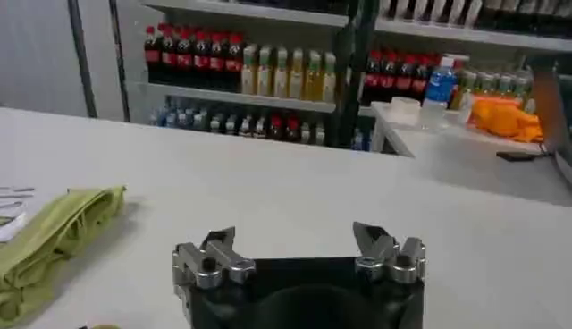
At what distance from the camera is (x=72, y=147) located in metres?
0.525

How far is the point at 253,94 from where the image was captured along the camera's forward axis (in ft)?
4.305

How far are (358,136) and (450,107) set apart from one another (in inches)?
17.32

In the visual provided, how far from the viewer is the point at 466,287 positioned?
327 millimetres

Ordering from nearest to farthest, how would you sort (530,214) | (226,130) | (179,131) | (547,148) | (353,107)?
(530,214) → (179,131) → (547,148) → (353,107) → (226,130)

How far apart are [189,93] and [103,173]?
3.008ft

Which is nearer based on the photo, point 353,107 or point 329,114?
point 353,107

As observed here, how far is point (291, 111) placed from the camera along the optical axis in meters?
1.457

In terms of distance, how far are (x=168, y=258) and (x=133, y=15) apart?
193.6cm

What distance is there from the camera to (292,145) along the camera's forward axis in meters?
0.632

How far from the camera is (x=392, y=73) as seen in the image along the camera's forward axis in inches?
50.78

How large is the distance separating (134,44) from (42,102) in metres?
0.841

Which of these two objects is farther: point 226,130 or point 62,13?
point 62,13

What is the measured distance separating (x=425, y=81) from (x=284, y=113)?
66.2 cm

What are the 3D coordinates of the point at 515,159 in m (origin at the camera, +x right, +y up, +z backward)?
(0.560, 0.024, -0.710)

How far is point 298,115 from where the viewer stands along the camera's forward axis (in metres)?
1.456

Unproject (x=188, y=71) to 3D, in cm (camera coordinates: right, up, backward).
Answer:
(-44.7, 43.4, -130.0)

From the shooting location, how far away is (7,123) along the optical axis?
23.18 inches

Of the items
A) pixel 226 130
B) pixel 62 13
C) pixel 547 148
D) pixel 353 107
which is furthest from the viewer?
pixel 62 13

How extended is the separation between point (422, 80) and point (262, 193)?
1.140 m

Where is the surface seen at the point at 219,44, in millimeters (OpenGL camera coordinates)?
(-296, 537, -1252)

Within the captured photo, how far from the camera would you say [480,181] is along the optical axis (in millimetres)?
575

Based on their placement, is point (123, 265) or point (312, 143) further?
point (312, 143)
